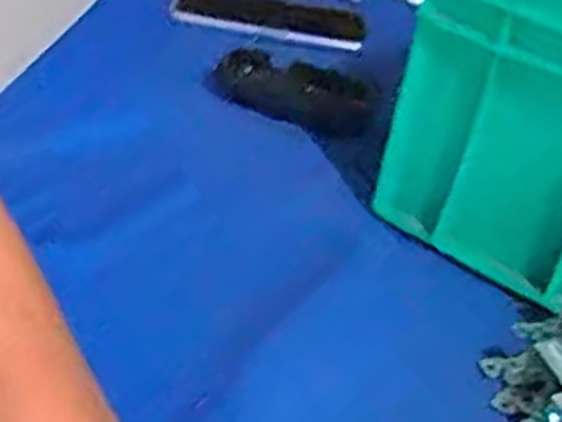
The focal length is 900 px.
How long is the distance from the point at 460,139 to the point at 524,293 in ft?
0.286

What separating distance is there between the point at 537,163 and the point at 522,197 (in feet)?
0.066

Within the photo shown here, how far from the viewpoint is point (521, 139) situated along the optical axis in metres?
0.471

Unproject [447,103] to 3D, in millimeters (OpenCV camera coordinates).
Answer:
(85, -55, 489)

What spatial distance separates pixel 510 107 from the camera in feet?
1.536

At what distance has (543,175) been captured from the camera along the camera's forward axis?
47.0 cm

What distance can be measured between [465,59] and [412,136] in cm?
5.9

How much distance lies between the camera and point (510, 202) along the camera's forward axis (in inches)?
19.08

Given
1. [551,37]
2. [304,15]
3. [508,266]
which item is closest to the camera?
[551,37]

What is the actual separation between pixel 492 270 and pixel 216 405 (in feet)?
0.719

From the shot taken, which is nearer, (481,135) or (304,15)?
(481,135)

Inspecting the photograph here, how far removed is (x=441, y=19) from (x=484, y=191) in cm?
9.1

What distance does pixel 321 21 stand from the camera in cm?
79.9

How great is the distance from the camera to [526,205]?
48.0 centimetres

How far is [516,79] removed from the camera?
460 millimetres

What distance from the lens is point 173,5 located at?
74.1 centimetres

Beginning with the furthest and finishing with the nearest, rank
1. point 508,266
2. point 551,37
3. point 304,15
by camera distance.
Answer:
point 304,15 > point 508,266 > point 551,37

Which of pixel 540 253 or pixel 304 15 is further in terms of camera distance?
pixel 304 15

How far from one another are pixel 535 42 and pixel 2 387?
0.295m

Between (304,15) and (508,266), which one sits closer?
(508,266)

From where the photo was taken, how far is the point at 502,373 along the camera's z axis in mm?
438

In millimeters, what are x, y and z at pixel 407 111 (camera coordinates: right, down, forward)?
(68, -54, 513)

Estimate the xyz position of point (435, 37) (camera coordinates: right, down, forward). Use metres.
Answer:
(0.077, -0.088, 0.482)
